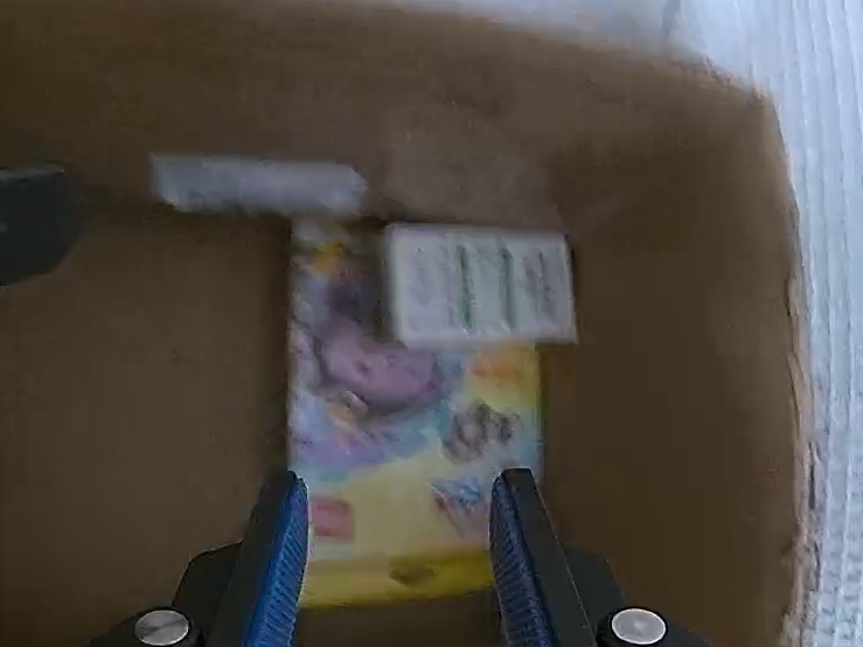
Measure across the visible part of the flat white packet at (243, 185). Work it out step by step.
Actual span ≈ 8.7 cm
Endpoints: (149, 181), (368, 192)
Apparent span = sqrt((368 - 149)^2 + (192 - 181)^2) = 219 px
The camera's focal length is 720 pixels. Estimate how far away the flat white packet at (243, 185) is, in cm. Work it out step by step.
Depth = focal length * actual span / apparent span = 720 * 8.7 / 219 = 28.6 cm
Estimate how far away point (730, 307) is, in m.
0.24
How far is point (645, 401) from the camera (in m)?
0.28
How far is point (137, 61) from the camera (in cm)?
19.4
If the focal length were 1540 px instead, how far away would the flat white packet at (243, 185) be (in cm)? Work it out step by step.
Depth = focal length * actual span / apparent span = 1540 * 8.7 / 219 = 61.2 cm
